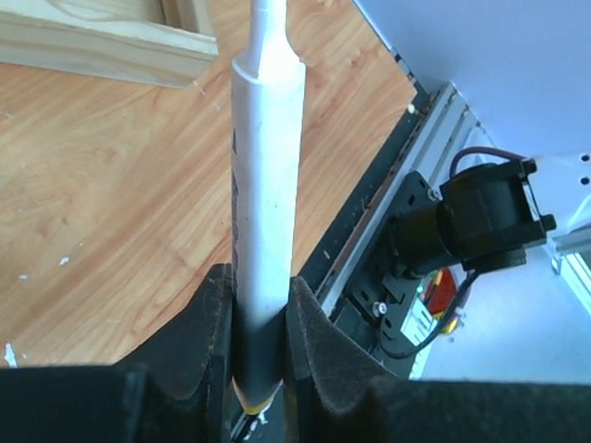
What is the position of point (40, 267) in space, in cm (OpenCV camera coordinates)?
(-15.3, 2.8, 30.7)

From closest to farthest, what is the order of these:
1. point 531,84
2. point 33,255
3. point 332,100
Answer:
point 33,255
point 332,100
point 531,84

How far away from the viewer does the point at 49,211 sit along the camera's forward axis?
32.0cm

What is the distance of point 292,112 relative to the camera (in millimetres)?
88

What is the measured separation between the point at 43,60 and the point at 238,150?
0.305 metres

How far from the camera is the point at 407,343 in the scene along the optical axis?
50.5 cm

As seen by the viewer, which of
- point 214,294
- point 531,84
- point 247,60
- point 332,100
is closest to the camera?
point 247,60

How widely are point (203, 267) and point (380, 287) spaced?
190 mm

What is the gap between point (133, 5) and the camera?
40.7cm

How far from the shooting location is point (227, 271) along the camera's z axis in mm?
137

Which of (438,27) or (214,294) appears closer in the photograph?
(214,294)

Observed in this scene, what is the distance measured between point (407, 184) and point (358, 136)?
2.94 inches

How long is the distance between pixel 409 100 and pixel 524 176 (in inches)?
10.09

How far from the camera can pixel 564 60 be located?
2.164 ft

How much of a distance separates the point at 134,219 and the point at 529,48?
550 mm

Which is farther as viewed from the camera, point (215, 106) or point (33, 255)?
point (215, 106)

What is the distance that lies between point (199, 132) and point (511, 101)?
48.1cm

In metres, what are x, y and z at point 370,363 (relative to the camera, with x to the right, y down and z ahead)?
(0.012, 0.023, 0.086)

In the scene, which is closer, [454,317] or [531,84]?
[454,317]

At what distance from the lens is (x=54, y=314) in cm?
30.4

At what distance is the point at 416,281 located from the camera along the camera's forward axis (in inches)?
21.23

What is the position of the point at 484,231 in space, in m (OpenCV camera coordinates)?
(0.153, 0.008, 0.441)

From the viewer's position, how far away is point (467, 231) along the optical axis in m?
0.450
